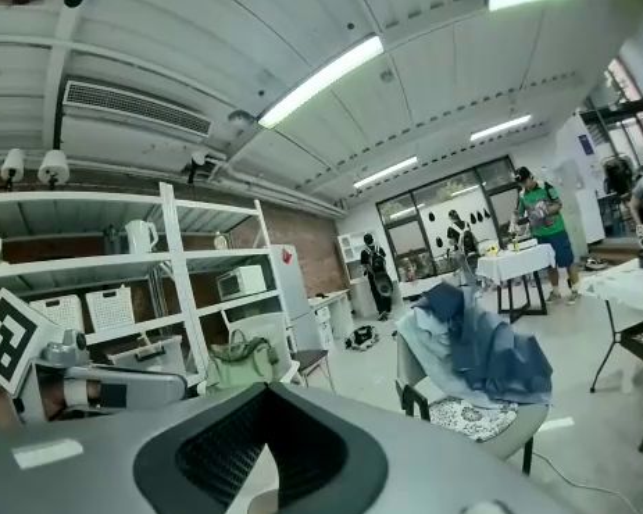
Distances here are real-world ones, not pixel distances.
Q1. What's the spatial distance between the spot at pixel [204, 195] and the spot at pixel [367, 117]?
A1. Around 2.31 meters, point to point.

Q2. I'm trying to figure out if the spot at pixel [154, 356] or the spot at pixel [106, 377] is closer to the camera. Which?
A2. Going with the spot at pixel [106, 377].

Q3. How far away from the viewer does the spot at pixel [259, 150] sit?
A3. Somewhere near 2.61 meters.

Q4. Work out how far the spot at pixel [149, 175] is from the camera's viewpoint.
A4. 1.64 meters, roughly.

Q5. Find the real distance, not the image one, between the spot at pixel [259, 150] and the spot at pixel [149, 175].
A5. Just about 1.43 meters.

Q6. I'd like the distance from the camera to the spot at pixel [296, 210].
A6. Roughly 4.06 meters.

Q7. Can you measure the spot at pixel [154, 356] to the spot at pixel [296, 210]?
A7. Roughly 3.58 meters.

